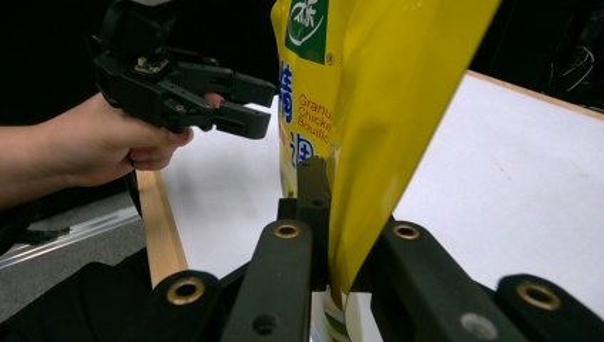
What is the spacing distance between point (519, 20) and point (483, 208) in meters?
1.362

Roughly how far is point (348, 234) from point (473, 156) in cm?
33.0

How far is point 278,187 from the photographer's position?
1.102 ft

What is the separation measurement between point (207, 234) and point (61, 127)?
0.147 m

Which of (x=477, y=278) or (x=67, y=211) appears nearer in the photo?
(x=477, y=278)

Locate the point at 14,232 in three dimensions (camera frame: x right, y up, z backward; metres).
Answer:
(-0.294, -0.064, -0.316)

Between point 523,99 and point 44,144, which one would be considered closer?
point 44,144

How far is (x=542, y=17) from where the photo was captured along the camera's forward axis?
121.1 centimetres

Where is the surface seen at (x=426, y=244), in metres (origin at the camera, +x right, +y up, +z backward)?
(0.028, -0.017, -0.070)

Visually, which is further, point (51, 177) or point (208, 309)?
point (51, 177)

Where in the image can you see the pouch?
(378, 86)

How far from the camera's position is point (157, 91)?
0.699ft

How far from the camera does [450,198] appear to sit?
0.299 meters

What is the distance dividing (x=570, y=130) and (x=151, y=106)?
45.3cm

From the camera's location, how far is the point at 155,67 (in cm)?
23.5

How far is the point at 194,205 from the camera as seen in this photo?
0.325 meters

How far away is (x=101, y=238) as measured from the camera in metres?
1.095

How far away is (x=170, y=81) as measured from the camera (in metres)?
0.244
